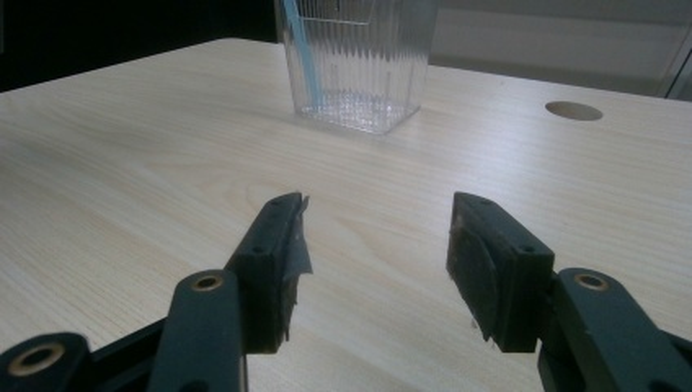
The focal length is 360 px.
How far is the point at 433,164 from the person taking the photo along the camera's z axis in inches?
10.14

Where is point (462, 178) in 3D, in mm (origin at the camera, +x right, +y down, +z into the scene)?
(80, -11, 241)

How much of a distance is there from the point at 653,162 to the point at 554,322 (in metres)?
0.270

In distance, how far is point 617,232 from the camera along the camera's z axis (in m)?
0.194

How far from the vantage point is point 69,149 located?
0.918 feet

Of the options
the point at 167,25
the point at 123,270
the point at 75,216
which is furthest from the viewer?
the point at 167,25

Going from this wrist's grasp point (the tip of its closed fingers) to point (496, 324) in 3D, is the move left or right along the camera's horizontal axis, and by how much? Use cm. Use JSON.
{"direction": "right", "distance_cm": 2.3}

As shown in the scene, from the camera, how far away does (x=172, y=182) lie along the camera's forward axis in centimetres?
24.0

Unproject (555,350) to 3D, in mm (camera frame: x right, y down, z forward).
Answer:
(39, 28, 65)

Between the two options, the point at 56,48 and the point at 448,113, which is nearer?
the point at 448,113

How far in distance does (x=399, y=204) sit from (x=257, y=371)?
0.404 ft

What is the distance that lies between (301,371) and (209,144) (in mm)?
208

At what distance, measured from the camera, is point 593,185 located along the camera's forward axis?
0.233m

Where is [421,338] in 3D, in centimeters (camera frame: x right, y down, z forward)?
(3.1, 5.8, 14.4)

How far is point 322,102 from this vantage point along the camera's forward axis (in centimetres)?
30.9

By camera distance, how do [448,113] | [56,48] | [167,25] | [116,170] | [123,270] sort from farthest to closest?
[167,25] → [56,48] → [448,113] → [116,170] → [123,270]

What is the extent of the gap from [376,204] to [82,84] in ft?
1.306

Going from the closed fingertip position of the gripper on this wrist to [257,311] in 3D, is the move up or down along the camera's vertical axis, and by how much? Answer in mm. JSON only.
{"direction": "down", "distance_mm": 18}

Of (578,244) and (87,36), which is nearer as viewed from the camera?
(578,244)

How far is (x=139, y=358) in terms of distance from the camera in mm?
63

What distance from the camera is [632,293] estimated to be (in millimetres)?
161

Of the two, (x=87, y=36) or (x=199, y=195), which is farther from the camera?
(x=87, y=36)

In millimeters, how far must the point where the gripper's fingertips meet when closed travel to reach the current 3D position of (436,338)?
67

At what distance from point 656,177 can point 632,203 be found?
1.88 inches

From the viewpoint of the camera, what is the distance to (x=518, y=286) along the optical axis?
0.225 ft

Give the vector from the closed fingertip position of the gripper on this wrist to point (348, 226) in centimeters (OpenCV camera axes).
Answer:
(-0.7, 1.1, 9.0)

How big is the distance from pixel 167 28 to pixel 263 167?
2.471 feet
